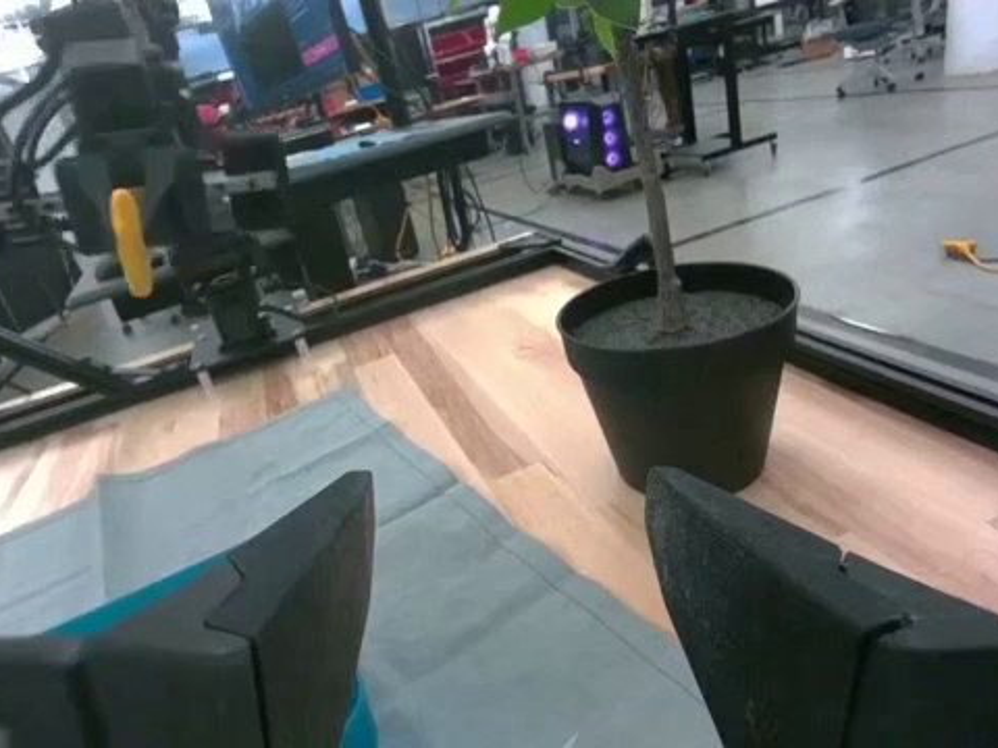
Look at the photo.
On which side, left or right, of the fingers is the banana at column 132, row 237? Left!
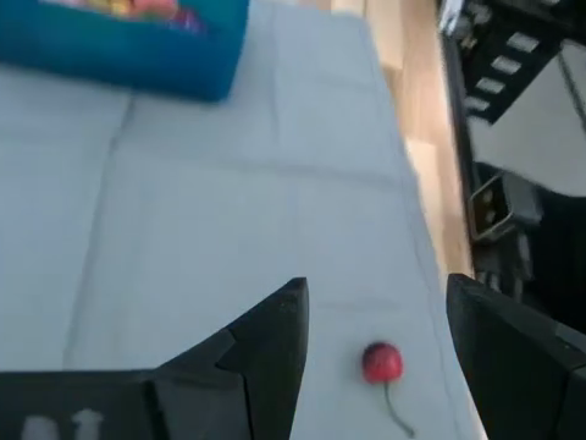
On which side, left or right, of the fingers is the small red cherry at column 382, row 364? Right!
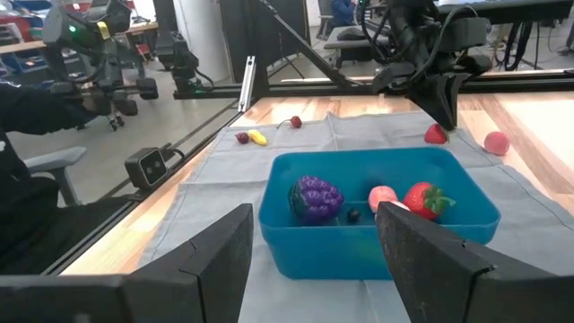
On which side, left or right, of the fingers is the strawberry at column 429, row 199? Right!
